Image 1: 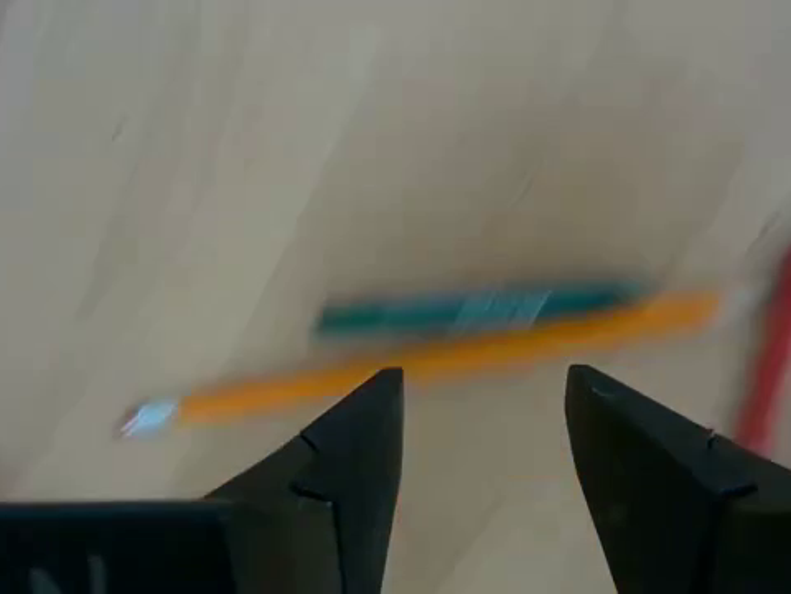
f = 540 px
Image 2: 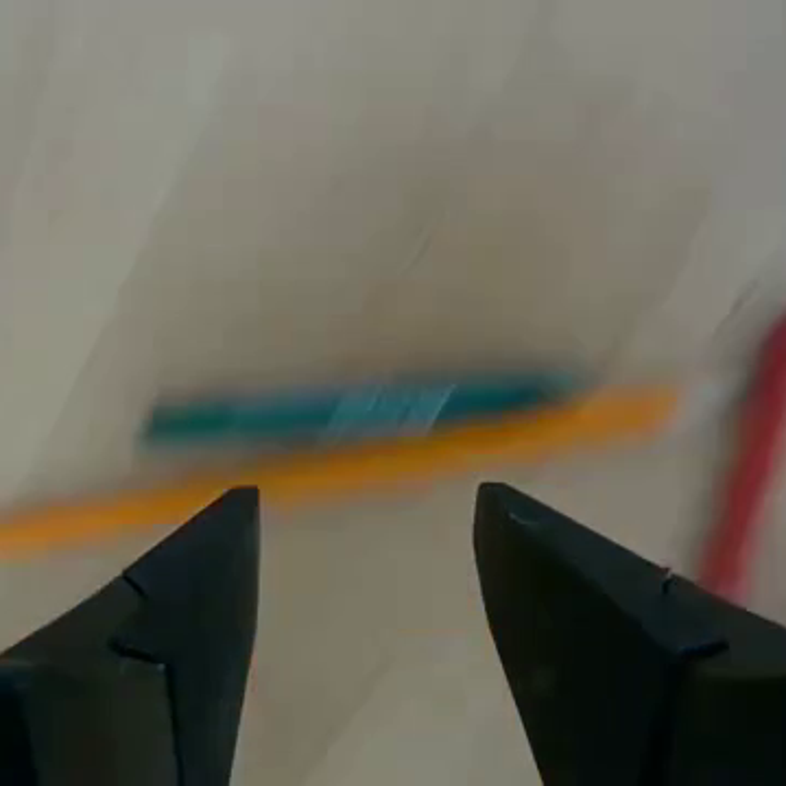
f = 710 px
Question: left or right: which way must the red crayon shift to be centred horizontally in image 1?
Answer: left

